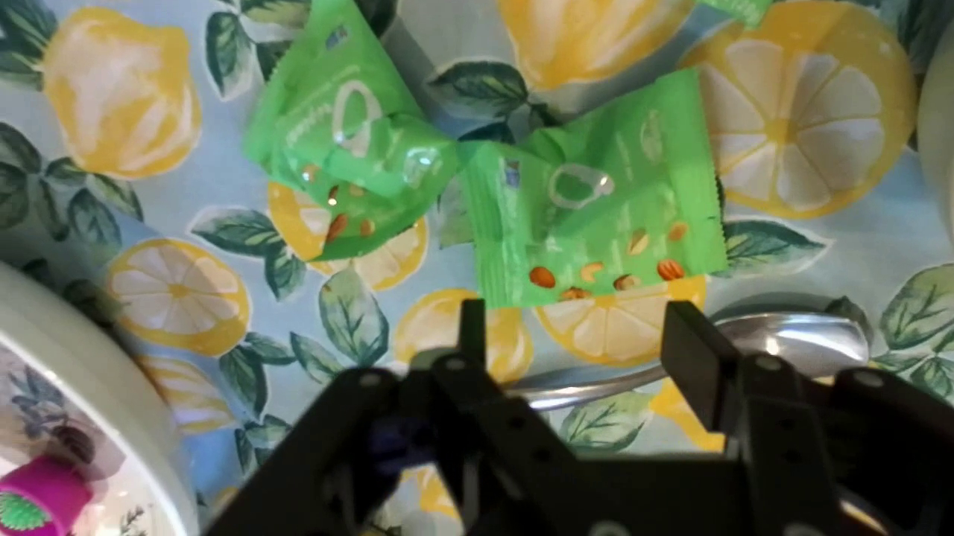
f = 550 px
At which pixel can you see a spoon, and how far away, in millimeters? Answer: x=797, y=342, 222 mm
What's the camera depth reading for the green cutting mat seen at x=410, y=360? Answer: green cutting mat not visible
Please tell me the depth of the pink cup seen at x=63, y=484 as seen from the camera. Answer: 361 mm
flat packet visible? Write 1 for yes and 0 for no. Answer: 1
